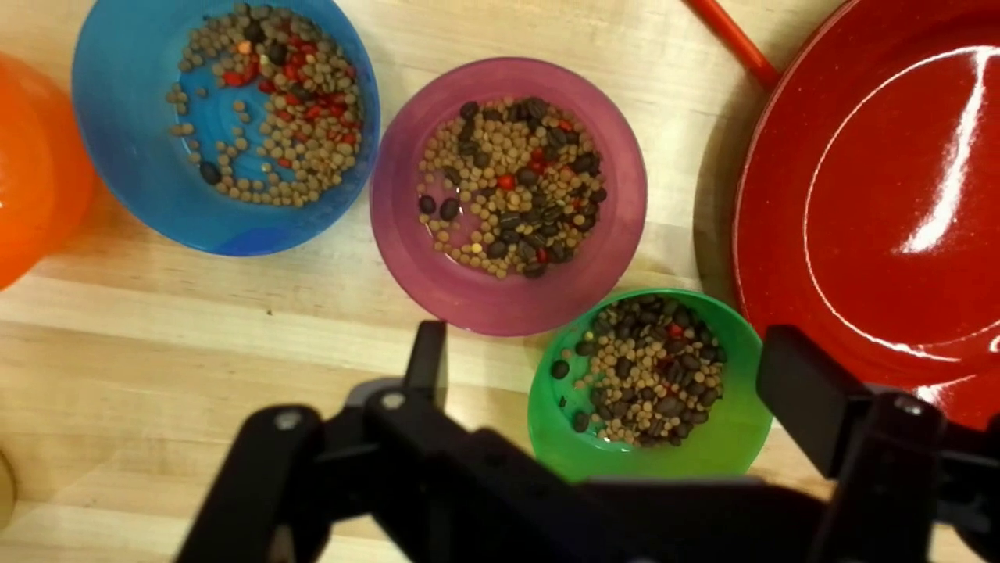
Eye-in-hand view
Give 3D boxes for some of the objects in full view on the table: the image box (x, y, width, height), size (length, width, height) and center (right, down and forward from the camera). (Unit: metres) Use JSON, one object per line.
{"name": "purple bowl", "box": [370, 58, 277, 278], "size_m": [0.120, 0.120, 0.041], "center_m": [0.003, -0.039, 0.269]}

